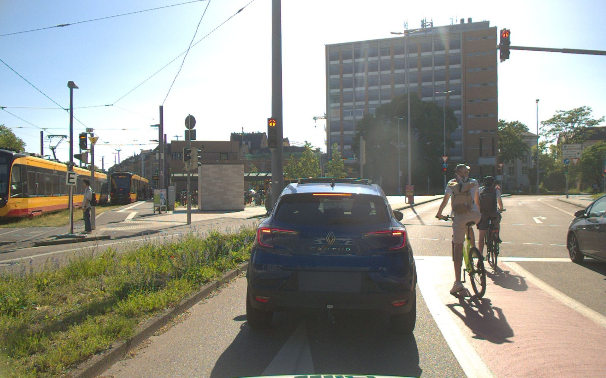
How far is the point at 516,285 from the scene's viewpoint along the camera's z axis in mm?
8060

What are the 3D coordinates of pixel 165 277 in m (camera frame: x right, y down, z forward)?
(-1.99, 1.22, 7.12)

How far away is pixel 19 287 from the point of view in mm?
6510

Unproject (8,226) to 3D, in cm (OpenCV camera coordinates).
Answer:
(-1365, 177, 2327)

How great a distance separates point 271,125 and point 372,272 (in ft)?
31.9

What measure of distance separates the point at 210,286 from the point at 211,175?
25.4m

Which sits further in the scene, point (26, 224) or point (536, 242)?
point (26, 224)

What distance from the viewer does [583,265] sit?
33.0 ft

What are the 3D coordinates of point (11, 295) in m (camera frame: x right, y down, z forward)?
(-3.30, 1.17, 5.67)

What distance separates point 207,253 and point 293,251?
3.98 metres

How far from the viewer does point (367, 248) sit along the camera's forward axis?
494 cm

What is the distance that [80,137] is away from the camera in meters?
15.7

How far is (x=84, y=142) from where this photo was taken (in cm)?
1912

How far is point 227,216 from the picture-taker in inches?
1026

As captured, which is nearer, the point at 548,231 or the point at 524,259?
the point at 524,259

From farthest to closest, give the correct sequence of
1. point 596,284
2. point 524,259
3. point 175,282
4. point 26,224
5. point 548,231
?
point 26,224 → point 548,231 → point 524,259 → point 596,284 → point 175,282

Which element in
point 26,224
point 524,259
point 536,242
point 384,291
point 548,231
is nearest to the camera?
point 384,291

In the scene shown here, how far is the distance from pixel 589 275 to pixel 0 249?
14.0 metres

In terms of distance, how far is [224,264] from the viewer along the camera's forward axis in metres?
8.65

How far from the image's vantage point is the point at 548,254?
11608mm

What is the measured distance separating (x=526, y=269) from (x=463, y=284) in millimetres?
2901

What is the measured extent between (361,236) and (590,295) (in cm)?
449

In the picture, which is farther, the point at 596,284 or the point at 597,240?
the point at 597,240
